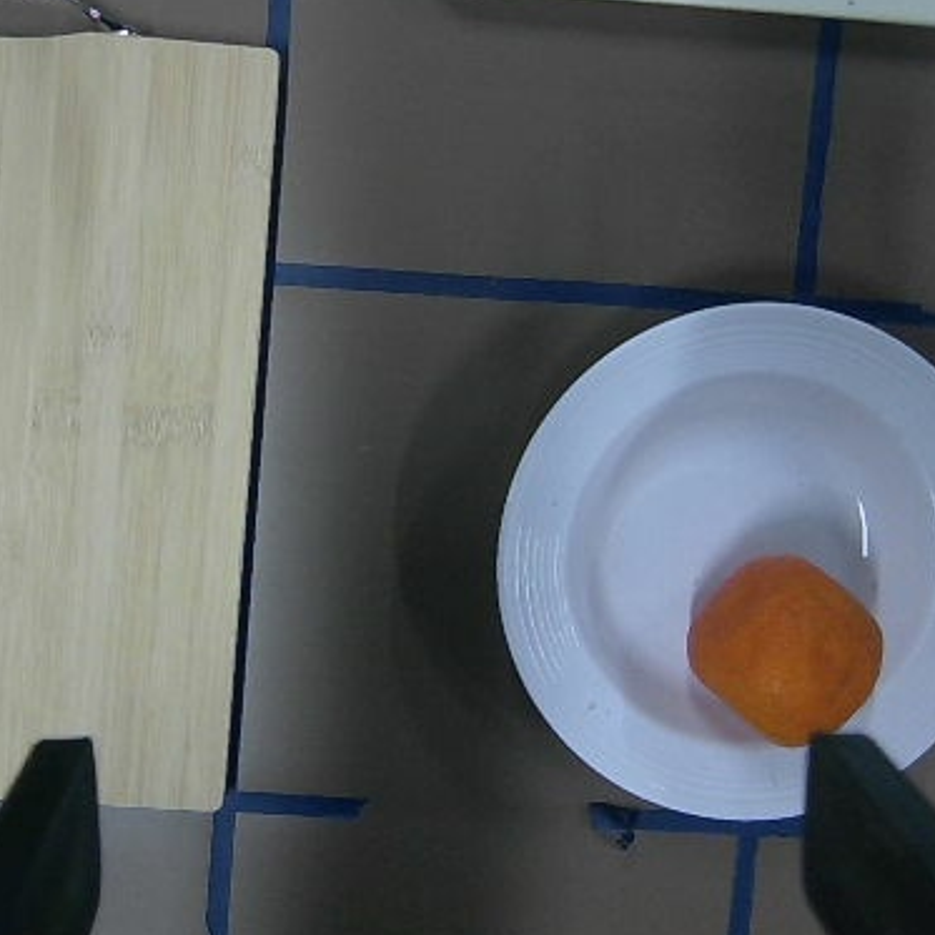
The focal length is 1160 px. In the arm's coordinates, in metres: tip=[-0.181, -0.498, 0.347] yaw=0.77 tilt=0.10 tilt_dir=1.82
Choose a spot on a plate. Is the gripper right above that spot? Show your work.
Plate: pixel (748, 432)
Where the gripper would land: (347, 458)
Gap right in the picture ~ 0.177 m
Gap up in the picture ~ 0.008 m
Picture right, in the arm's axes = (cos(yaw), sin(yaw)) = (cos(0.77), sin(0.77)) = (0.718, 0.696)
Picture up, in the arm's axes = (-sin(yaw), cos(yaw)) = (-0.696, 0.718)
Move = gap right * picture right + gap up * picture up = 0.177 * (0.718, 0.696) + 0.008 * (-0.696, 0.718) = (0.122, 0.129) m
Target = tip + move = (-0.181, -0.498) + (0.122, 0.129) = (-0.059, -0.369) m
Length of the move = sqrt(0.122**2 + 0.129**2) = 0.178 m
Lined up (within 0.02 m)? 0.178 >= 0.02, so no
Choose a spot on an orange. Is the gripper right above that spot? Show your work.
Orange: pixel (785, 645)
Where the gripper would land: (347, 458)
Gap right in the picture ~ 0.171 m
Gap up in the picture ~ -0.071 m
Picture right, in the arm's axes = (cos(yaw), sin(yaw)) = (cos(0.77), sin(0.77)) = (0.718, 0.696)
Picture up, in the arm's axes = (-sin(yaw), cos(yaw)) = (-0.696, 0.718)
Move = gap right * picture right + gap up * picture up = 0.171 * (0.718, 0.696) + (-0.071) * (-0.696, 0.718) = (0.172, 0.068) m
Target = tip + move = (-0.181, -0.498) + (0.172, 0.068) = (-0.009, -0.430) m
Length of the move = sqrt(0.172**2 + 0.068**2) = 0.185 m
Lined up (within 0.02 m)? 0.185 >= 0.02, so no
